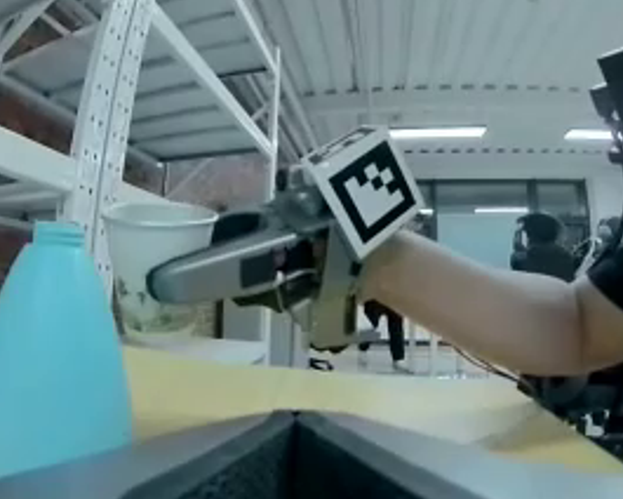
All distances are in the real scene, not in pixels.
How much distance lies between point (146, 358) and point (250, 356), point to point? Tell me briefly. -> Close to 0.84 m.
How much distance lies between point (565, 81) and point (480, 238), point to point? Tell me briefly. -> Close to 2.58 m.
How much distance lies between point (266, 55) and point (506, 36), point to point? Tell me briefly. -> Close to 2.36 m.
